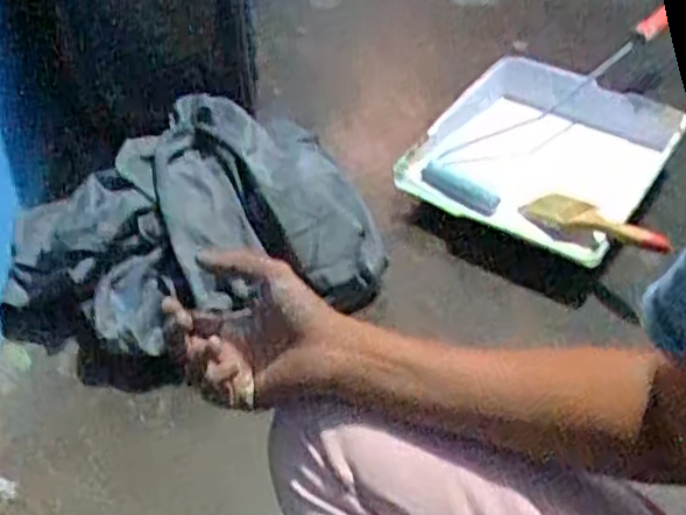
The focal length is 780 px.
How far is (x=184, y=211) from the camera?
33.98 inches

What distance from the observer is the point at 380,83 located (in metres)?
1.364

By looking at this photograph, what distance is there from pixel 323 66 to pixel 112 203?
0.493 meters

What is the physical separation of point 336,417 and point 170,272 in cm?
39.7

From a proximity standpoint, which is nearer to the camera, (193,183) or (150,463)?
(150,463)

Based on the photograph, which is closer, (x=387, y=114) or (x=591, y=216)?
(x=591, y=216)

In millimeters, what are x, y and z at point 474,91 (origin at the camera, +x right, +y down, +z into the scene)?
(198, -250, 1177)

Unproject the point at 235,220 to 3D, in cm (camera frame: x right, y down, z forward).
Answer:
(-12.3, -4.2, 89.2)

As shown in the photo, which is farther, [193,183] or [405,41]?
[405,41]

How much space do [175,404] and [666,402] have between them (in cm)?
47.8

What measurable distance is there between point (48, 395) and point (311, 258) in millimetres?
313

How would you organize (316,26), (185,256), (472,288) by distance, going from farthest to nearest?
1. (316,26)
2. (472,288)
3. (185,256)

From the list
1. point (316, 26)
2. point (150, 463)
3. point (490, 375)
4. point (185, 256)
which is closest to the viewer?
point (490, 375)

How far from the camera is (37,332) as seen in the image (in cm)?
85.7

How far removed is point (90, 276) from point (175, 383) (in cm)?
15.4

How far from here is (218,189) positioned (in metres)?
0.894

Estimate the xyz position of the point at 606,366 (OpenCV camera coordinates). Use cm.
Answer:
(17.2, 7.1, 51.2)

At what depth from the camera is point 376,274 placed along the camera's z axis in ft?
2.999

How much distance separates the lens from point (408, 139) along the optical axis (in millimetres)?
1464

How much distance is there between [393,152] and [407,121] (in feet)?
0.223

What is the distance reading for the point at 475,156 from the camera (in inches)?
43.51

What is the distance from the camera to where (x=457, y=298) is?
0.948 meters

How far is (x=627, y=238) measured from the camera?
3.119 ft
